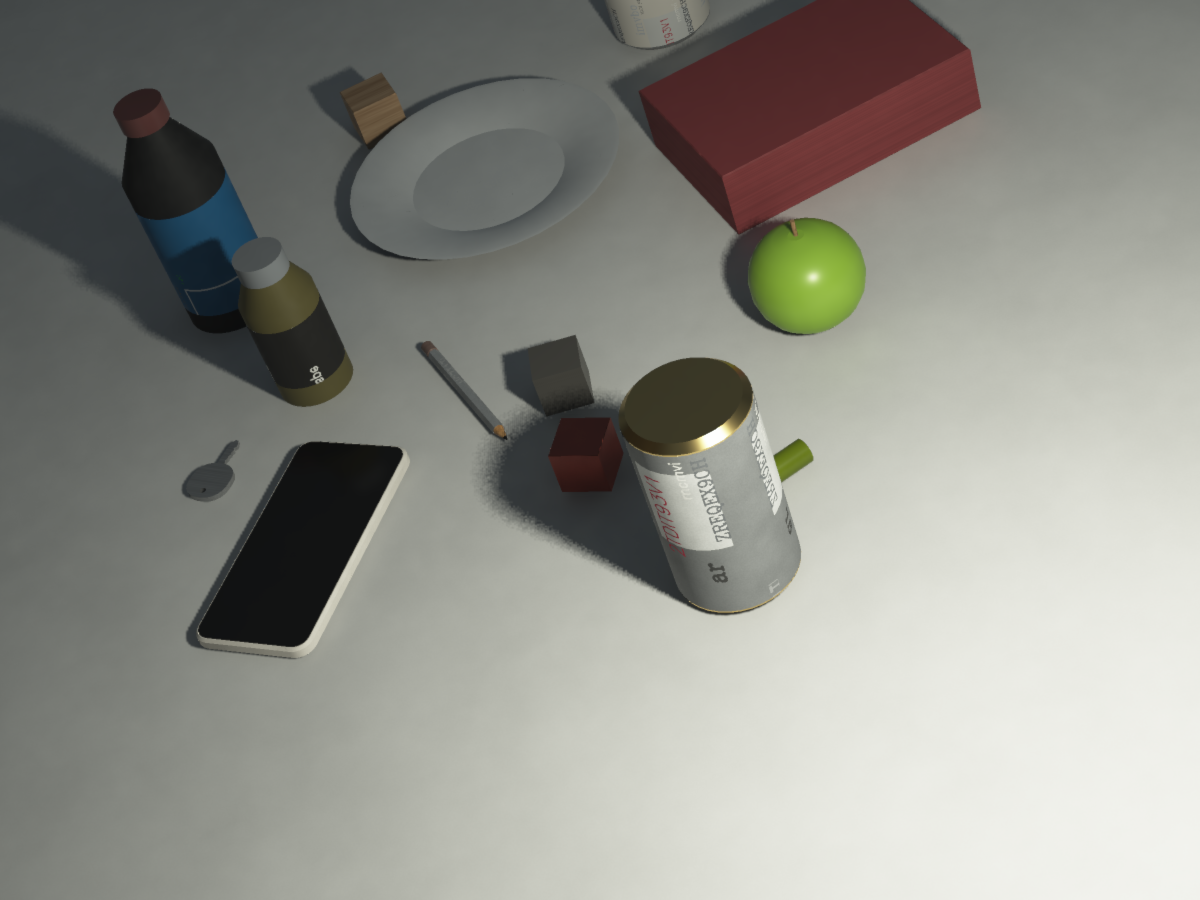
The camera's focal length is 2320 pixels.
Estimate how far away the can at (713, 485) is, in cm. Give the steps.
True span ≈ 13.2 cm
Edge pixels: (669, 362), (757, 605)
Span in the image = √((757 - 669)² + (605 - 362)²) = 258 px
Depth = focal length · true span / span in the image = 2320 · 13.2 / 258 = 118.7 cm
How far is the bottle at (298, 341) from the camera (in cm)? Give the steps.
True span ≈ 10.7 cm
Edge pixels: (249, 241), (328, 400)
Span in the image = √((328 - 249)² + (400 - 241)²) = 178 px
Depth = focal length · true span / span in the image = 2320 · 10.7 / 178 = 139.5 cm
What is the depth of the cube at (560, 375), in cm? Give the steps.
True span ≈ 3.9 cm
Edge pixels: (551, 342), (570, 409)
Span in the image = √((570 - 551)² + (409 - 342)²) = 70 px
Depth = focal length · true span / span in the image = 2320 · 3.9 / 70 = 129.3 cm
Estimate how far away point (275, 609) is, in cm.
124.0
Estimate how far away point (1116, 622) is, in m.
1.095
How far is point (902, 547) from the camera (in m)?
1.164
